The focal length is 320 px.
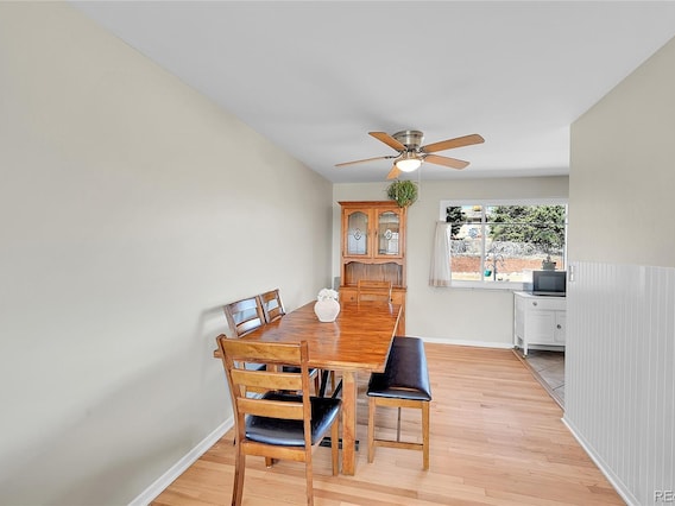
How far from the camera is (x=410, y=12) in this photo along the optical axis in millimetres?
1322

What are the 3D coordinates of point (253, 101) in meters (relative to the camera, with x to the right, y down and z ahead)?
(-0.57, -1.03, 2.23)

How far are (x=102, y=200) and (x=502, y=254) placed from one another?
14.8 feet

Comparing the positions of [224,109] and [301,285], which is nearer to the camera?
[224,109]

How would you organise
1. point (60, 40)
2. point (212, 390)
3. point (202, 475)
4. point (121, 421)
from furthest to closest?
point (212, 390) → point (202, 475) → point (121, 421) → point (60, 40)

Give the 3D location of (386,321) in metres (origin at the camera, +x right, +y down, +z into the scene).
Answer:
(0.39, 0.54, 2.53)

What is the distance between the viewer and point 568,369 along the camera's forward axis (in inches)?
95.9

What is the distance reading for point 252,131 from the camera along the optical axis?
109 inches

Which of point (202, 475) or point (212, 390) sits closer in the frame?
point (202, 475)

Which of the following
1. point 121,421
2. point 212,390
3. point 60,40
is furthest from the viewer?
point 212,390

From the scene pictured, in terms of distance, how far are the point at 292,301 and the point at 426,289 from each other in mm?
2057

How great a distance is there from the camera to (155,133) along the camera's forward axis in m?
1.81

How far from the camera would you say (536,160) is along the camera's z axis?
349 centimetres

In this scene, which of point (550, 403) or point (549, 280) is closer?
point (550, 403)

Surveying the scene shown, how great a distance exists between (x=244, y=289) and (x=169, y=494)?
1.37 m

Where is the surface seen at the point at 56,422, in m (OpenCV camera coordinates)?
(-1.14, 0.69, 1.36)

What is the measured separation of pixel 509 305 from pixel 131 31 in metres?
4.74

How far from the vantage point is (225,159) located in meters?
2.41

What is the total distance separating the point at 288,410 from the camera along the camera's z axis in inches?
60.1

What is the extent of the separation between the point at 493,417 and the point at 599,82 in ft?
8.05

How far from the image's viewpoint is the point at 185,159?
6.65ft

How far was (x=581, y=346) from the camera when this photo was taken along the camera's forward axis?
7.33 ft

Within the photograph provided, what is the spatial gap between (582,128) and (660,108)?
2.63 feet
